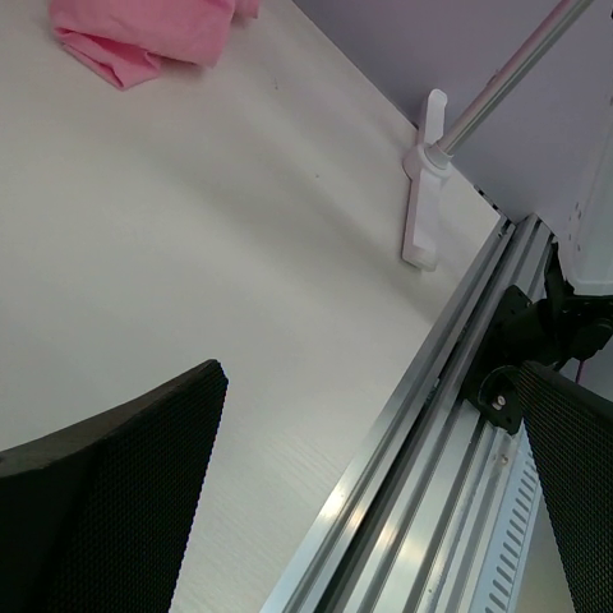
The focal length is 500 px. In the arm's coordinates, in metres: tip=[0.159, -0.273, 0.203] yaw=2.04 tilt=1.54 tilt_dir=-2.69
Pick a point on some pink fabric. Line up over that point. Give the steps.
Pink fabric: pixel (118, 37)
Going straight down, the gripper lands at: (178, 520)
Offset right in the image ≈ -0.147 m
Offset up in the image ≈ 0.332 m
Image right, in the arm's axes = (cos(yaw), sin(yaw)) = (cos(2.04), sin(2.04)) = (-0.452, 0.892)
Image up, in the arm's axes = (-sin(yaw), cos(yaw)) = (-0.892, -0.452)
Move = offset right · image right + offset up · image up = -0.147 · (-0.452, 0.892) + 0.332 · (-0.892, -0.452) = (-0.230, -0.281) m
Goal = tip + move = (0.159, -0.273) + (-0.230, -0.281) = (-0.071, -0.554) m
Distance to move = √((-0.230)² + (-0.281)²) = 0.363 m
Lined up before the move (within 0.02 m)? 0.363 ≥ 0.02, so no
